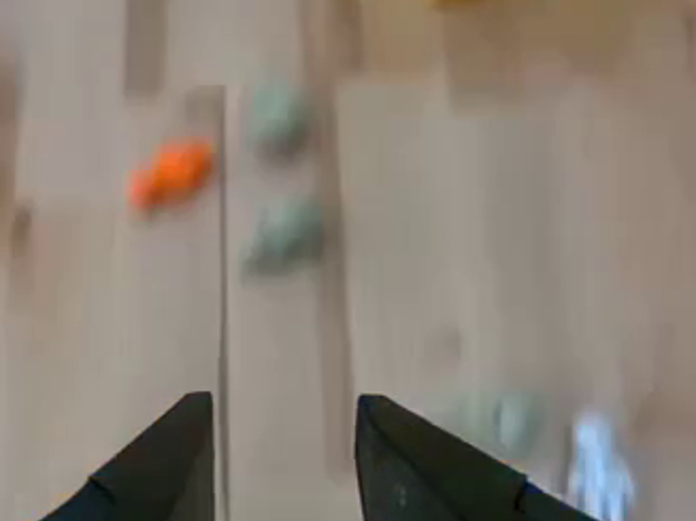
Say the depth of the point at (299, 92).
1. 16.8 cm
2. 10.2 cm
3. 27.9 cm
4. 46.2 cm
3
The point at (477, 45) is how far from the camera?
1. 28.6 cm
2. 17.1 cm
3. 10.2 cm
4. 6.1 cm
1
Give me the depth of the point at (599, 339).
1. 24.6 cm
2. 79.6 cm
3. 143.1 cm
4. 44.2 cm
1
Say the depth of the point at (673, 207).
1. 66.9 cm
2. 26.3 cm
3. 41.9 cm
2
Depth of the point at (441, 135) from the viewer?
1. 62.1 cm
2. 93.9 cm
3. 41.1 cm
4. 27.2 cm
4
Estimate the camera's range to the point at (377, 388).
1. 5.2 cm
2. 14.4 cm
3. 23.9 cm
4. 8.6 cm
3
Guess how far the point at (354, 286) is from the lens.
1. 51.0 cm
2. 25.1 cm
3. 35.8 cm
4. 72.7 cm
2
